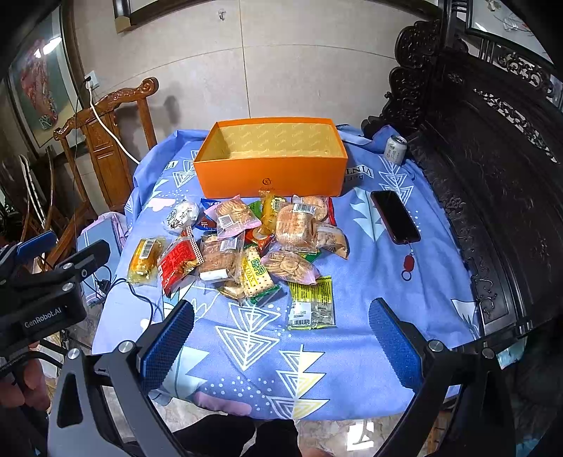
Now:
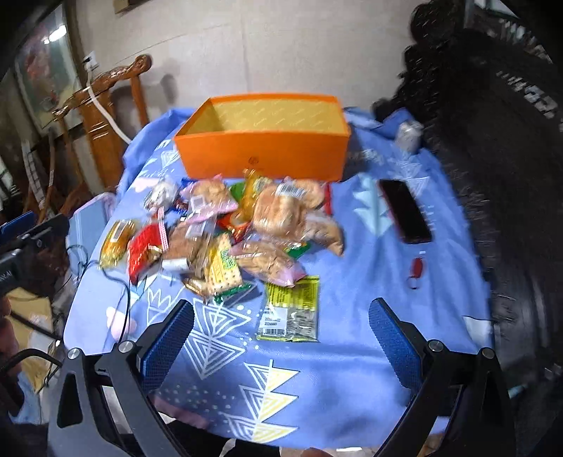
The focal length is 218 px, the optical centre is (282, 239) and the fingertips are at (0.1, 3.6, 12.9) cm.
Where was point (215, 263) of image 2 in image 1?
[247, 271]
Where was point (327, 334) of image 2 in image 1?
[343, 320]
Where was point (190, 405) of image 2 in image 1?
[236, 394]
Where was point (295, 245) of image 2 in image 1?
[312, 252]
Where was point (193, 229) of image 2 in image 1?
[226, 243]
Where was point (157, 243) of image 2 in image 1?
[192, 258]
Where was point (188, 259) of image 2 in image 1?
[227, 270]
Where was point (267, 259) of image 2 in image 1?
[293, 265]
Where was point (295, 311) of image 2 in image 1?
[316, 304]
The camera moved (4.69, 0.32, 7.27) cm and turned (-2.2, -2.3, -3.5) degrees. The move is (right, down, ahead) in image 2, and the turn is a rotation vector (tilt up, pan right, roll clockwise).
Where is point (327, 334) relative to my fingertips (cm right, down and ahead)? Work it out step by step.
In image 1: (343, 320)
Lens distortion: small
Without the rotation = (343, 320) rotated by (2.2, 2.3, 3.5) degrees = (347, 315)
Parallax in x = 347 - 327 = 20 px
Pixels from centre = 347 - 282 = 65 px
Depth = (focal length · move right - pixels from centre · move ahead) / parallax = (218 · 4.69 - 65 · 7.27) / 20 = (1022.42 - 472.55) / 20 = 549.87 / 20 = 27.5 cm
Right of the camera ≈ 6.1 cm
Down from the camera ≈ 13.0 cm
Offset = (right, down, depth) - fingertips = (6.1, 13.0, 27.5) - (0.1, 3.6, 12.9) = (6.0, 9.4, 14.6) cm
Would the fingertips close on that exact spot? no
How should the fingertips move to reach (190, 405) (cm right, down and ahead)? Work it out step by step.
In image 1: (236, 394)
Lens distortion: too large to triangulate
Depth ≈ 20.8 cm
Right of the camera ≈ -12.3 cm
Down from the camera ≈ 22.3 cm
Offset = (right, down, depth) - fingertips = (-12.3, 22.3, 20.8) - (0.1, 3.6, 12.9) = (-12.4, 18.7, 7.9) cm
Would the fingertips close on that exact spot? no
